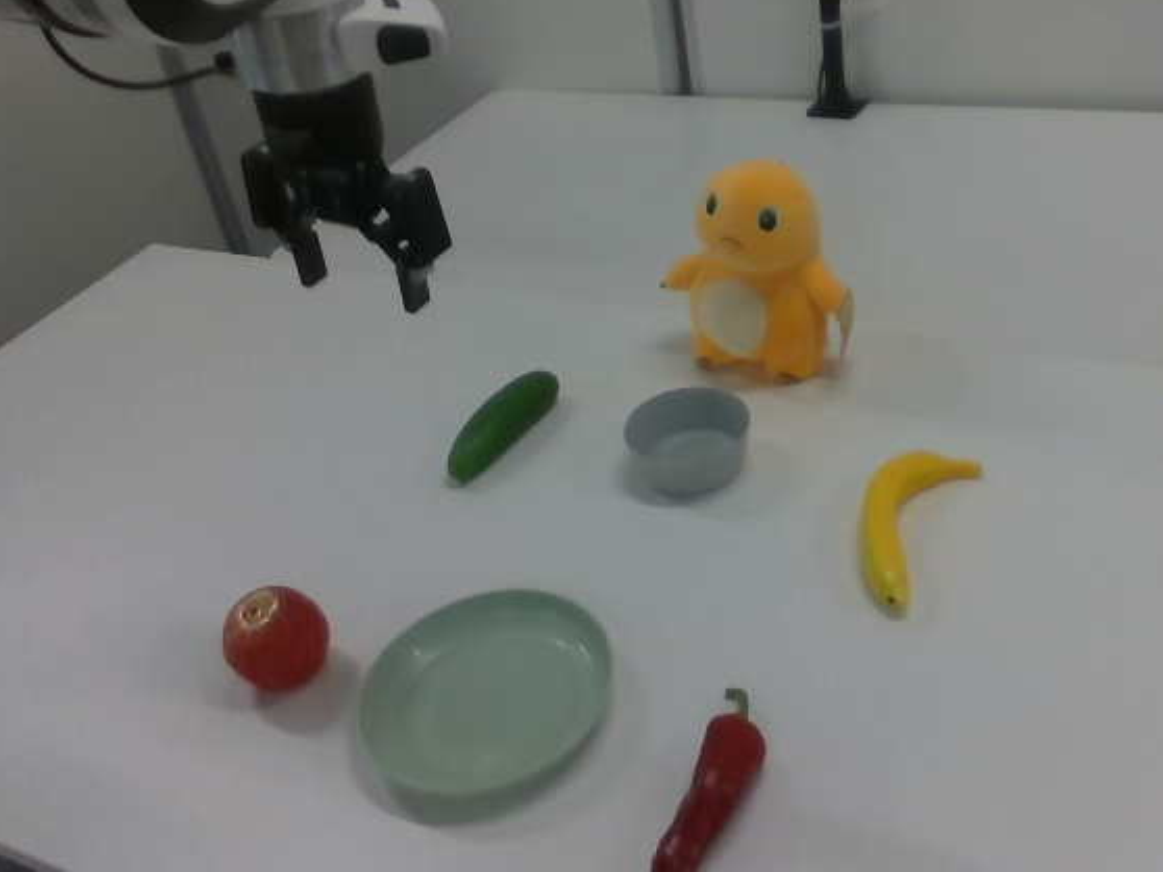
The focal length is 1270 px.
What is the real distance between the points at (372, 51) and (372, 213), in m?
0.115
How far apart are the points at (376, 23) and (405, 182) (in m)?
0.100
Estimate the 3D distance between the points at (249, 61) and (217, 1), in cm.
9.9
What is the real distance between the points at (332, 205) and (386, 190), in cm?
4.0
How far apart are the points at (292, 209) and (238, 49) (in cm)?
13.1
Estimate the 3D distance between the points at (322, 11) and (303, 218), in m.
0.166
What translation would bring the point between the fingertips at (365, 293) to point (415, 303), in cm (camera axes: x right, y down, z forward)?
4.1, 0.9, -3.0
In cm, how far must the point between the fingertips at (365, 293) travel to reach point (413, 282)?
5.8
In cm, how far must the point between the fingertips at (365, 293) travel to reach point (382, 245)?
6.7
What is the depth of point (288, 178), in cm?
85.5
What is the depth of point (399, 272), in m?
0.856
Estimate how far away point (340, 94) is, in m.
0.791
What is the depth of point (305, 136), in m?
0.791
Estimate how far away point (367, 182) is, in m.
0.822
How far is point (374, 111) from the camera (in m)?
0.815
